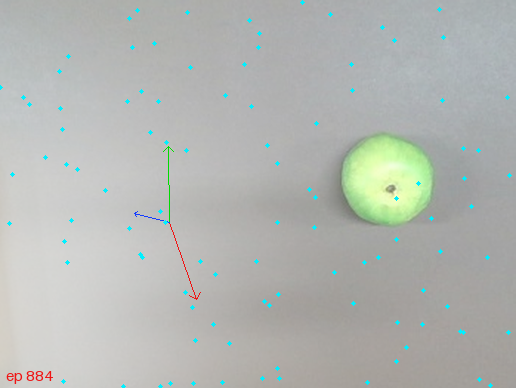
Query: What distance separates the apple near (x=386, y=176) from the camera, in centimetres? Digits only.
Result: 46.0
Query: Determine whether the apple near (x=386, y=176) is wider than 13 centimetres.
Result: Nope
